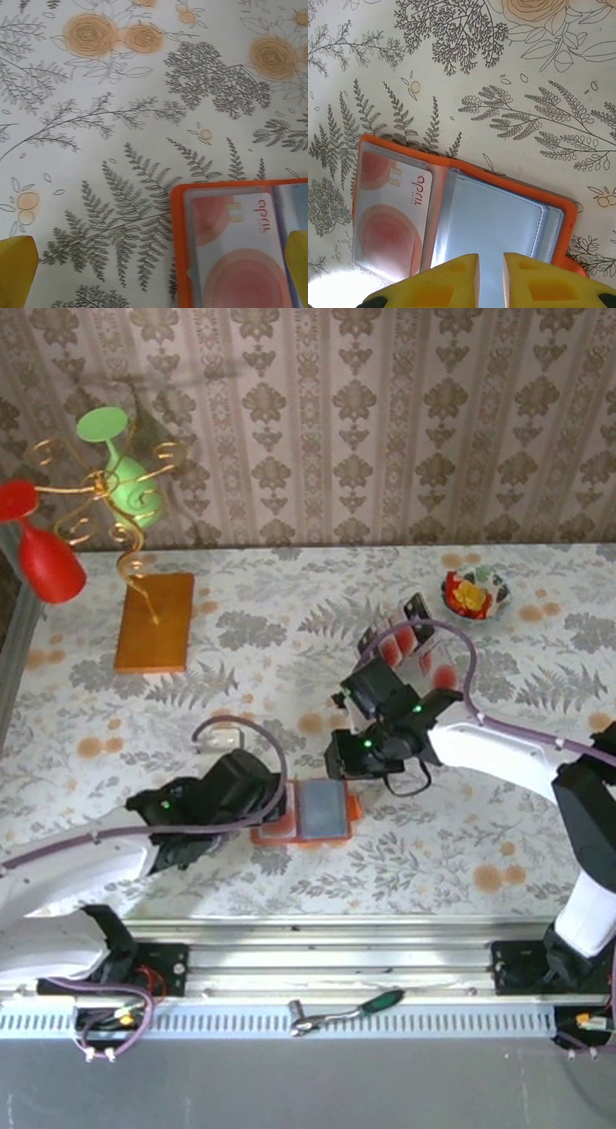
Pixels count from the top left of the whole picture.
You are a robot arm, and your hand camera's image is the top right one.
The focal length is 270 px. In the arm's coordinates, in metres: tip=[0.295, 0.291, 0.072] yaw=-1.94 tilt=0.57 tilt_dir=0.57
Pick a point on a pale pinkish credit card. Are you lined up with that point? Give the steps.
Pale pinkish credit card: pixel (390, 213)
Where the gripper would land: (534, 222)
Offset right in the picture ≈ -0.097 m
Offset up in the picture ≈ -0.005 m (measured in the arm's xy plane; from this camera angle, the point appears above the landing spot)
Picture right, in the arm's axes = (cos(yaw), sin(yaw)) = (cos(-1.94), sin(-1.94)) = (-0.361, -0.933)
Picture up, in the arm's axes = (-sin(yaw), cos(yaw)) = (0.933, -0.361)
Move = offset right × picture right + offset up × picture up = -0.097 × (-0.361, -0.933) + (-0.005) × (0.933, -0.361) = (0.030, 0.092) m
New position = tip + move = (0.295, 0.291) + (0.030, 0.092) = (0.325, 0.383) m
Length of the move = √(0.030² + 0.092²) = 0.097 m
Lined up (within 0.02 m)? 0.097 ≥ 0.02, so no
